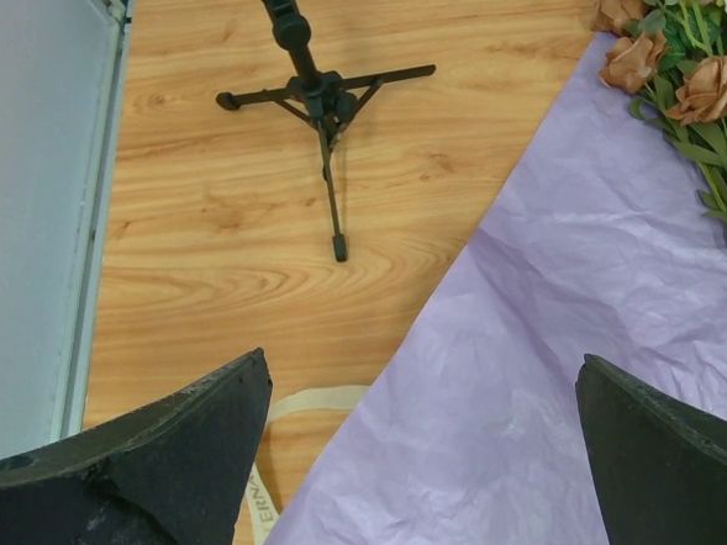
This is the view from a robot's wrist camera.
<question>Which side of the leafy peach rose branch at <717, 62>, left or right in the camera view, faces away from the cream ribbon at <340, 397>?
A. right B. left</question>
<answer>A</answer>
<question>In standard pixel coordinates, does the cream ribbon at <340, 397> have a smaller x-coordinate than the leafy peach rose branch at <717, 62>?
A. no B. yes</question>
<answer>B</answer>
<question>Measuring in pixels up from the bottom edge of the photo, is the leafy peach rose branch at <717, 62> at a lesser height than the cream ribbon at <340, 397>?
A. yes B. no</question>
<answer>B</answer>
